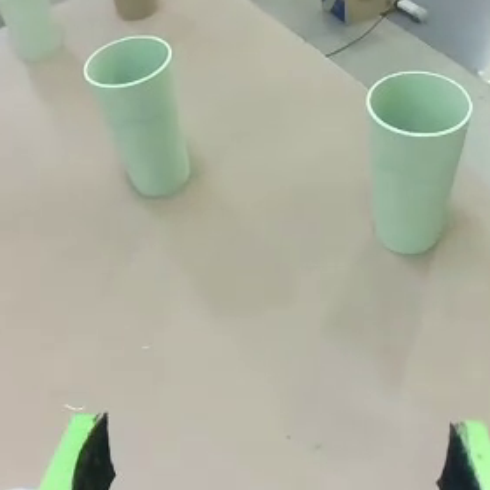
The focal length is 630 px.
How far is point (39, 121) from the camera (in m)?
0.822
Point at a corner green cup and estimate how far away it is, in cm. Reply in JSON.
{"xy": [118, 63], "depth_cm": 63.0}
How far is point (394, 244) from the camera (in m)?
0.592
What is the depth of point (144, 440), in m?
0.508
